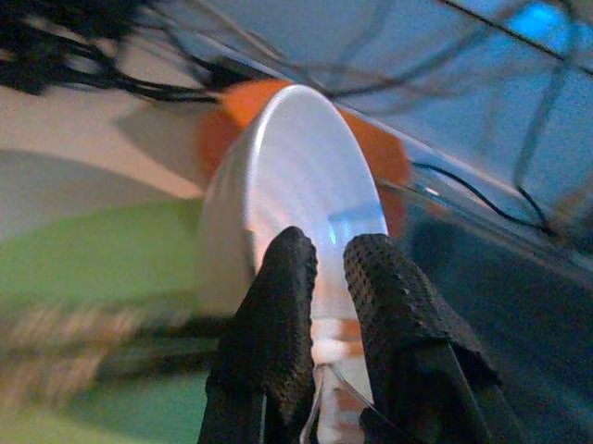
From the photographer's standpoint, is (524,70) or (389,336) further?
(524,70)

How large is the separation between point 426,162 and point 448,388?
0.535 meters

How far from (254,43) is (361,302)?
1.716 feet

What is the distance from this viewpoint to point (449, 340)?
2.38 inches

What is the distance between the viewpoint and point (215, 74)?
49.8cm

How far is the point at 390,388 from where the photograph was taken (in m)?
0.063

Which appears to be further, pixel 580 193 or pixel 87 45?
pixel 580 193

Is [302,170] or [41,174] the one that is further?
[41,174]

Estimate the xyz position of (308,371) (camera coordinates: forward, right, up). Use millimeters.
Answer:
(61, 2, -25)

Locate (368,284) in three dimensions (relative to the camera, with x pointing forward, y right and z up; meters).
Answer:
(0.078, 0.015, -0.013)

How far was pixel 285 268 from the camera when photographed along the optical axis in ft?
0.262

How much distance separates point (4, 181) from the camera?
248 millimetres

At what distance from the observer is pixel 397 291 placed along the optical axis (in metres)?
0.070

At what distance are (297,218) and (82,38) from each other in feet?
1.286

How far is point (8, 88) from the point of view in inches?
13.07

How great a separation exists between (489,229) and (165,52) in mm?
513

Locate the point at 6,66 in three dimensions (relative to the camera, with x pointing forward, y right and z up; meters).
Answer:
(0.321, -0.253, 0.137)

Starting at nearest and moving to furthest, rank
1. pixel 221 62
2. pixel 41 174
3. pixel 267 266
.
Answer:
pixel 267 266
pixel 41 174
pixel 221 62

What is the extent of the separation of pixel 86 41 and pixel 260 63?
0.218 m

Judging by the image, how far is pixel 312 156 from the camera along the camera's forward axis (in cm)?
20.5

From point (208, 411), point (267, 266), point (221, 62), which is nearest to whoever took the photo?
point (208, 411)

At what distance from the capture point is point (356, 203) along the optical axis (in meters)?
0.231
